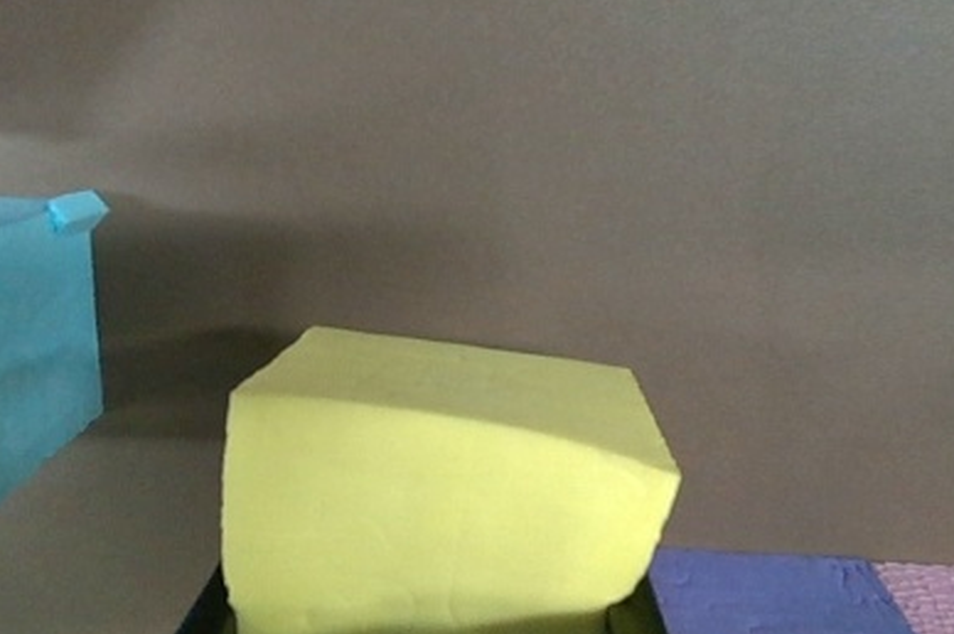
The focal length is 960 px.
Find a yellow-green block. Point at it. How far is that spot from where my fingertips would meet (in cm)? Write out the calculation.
Where the fingertips would meet: pixel (432, 590), depth ≈ 16.4 cm
Yellow-green block: pixel (443, 509), depth ≈ 13.0 cm
Forward = object depth − fingertip depth = 13.0 − 16.4 = -3.4 cm
Right of the fingertips ≈ 0.4 cm
Down from the fingertips ≈ -2.4 cm
Distance = √(forward² + right² + down²) = √((-3.4)² + 0.4² + (-2.4)²) = 4.2 cm
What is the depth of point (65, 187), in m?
0.243
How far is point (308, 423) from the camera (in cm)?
13.0
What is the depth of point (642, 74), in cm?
23.0
